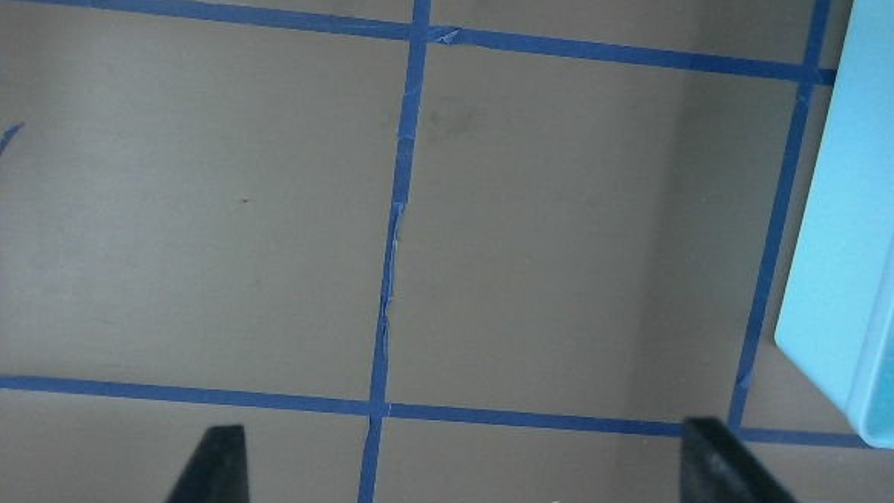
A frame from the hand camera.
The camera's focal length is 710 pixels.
Q: what's the side-to-side gap from the fingers to the bin at (x=845, y=226)
A: right: 23.6 cm
Q: What's the forward offset of the bin at (x=845, y=226) from the fingertips along the tool axis?
A: approximately 24.2 cm
Q: In the wrist cam view, is the bin at (x=845, y=226) up or down from where the gripper points, and by how much?
A: up: 0.9 cm
